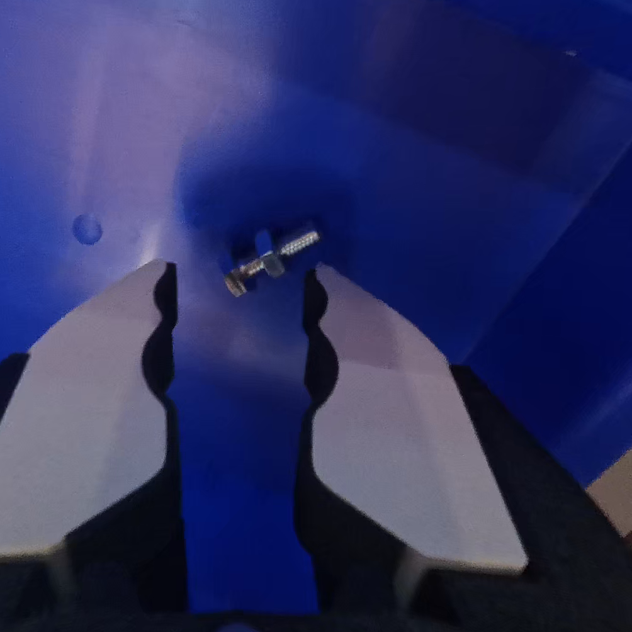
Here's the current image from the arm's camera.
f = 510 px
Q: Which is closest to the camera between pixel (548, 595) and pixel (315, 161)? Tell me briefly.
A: Pixel (548, 595) and pixel (315, 161) differ in depth, and the closer of them is pixel (548, 595).
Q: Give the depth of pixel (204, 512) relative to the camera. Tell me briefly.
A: Pixel (204, 512) sits 195 millimetres from the camera.
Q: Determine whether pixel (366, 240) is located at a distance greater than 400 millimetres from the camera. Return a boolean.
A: false
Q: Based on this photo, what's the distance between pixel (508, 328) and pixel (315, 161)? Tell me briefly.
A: Pixel (508, 328) and pixel (315, 161) are 77 millimetres apart.
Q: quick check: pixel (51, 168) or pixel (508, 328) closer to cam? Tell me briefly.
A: Comparing how far pixel (51, 168) and pixel (508, 328) are from the camera, the nearer is pixel (51, 168).
